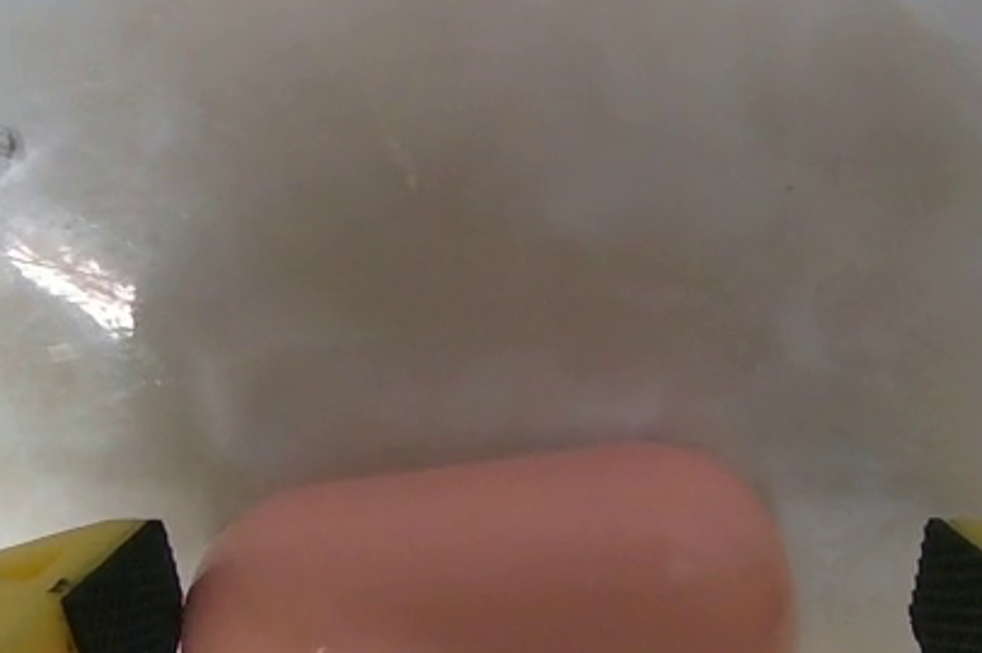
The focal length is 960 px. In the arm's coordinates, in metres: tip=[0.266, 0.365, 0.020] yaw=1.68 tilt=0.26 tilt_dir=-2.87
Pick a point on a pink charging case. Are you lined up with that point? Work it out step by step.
Pink charging case: at (569, 615)
Spot straight below the gripper: (551, 567)
Offset right in the image: about 0.002 m
Offset up in the image: about -0.002 m
Image right, in the arm's axes = (cos(yaw), sin(yaw)) = (cos(1.68), sin(1.68)) = (-0.109, 0.994)
Image up, in the arm's axes = (-sin(yaw), cos(yaw)) = (-0.994, -0.109)
Move = offset right * image right + offset up * image up = 0.002 * (-0.109, 0.994) + (-0.002) * (-0.994, -0.109) = (0.002, 0.002) m
New position = tip + move = (0.266, 0.365) + (0.002, 0.002) = (0.268, 0.367) m
Length of the move = sqrt(0.002^2 + 0.002^2) = 0.003 m
Lined up (within 0.02 m)? 0.003 < 0.02, so yes
